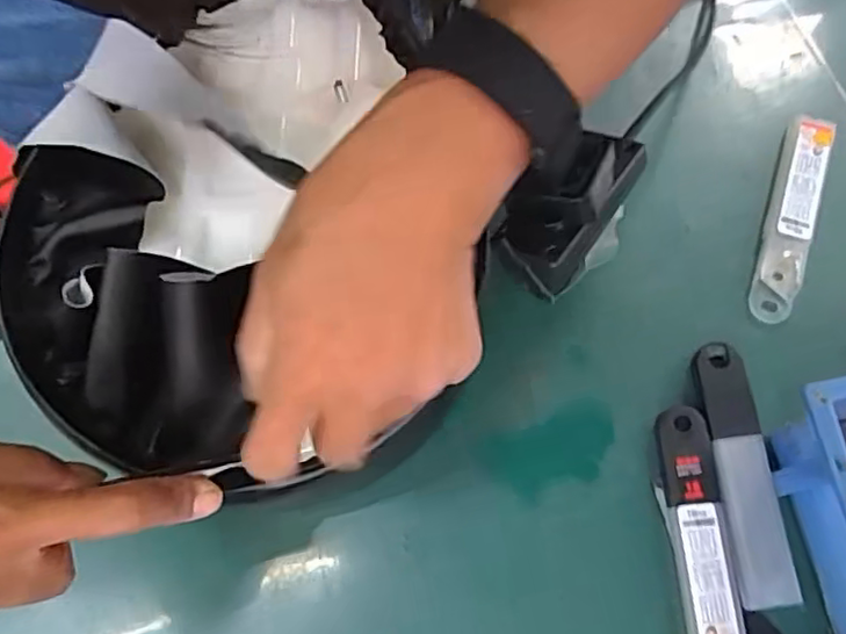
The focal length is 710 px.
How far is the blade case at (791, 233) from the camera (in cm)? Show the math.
Endpoints: (813, 117), (768, 325)
Physical size ≈ 11.9 cm
Size in pixels = sqrt((813 - 768)^2 + (325 - 117)^2) = 213 px
Depth = focal length * physical size / size in pixels = 710 * 11.9 / 213 = 39.7 cm
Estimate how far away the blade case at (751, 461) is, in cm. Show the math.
Endpoints: (708, 343), (773, 609)
Physical size ≈ 13.6 cm
Size in pixels = sqrt((773 - 708)^2 + (609 - 343)^2) = 274 px
Depth = focal length * physical size / size in pixels = 710 * 13.6 / 274 = 35.2 cm
